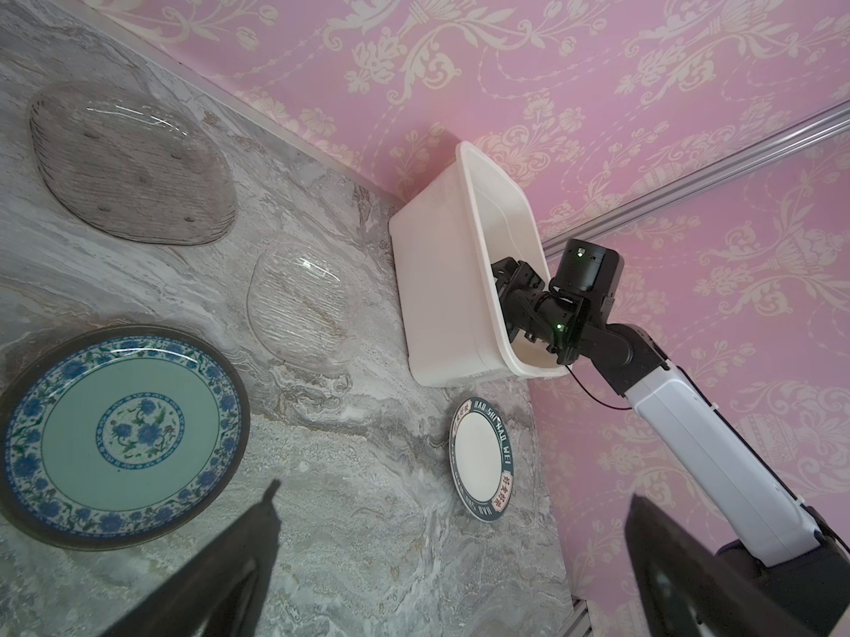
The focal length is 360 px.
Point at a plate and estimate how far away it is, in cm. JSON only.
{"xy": [117, 430], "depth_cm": 27.0}
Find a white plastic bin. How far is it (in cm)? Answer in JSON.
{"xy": [465, 224], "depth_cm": 49.0}
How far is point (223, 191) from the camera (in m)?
0.40
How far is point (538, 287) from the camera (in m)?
0.53
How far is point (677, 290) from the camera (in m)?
0.75
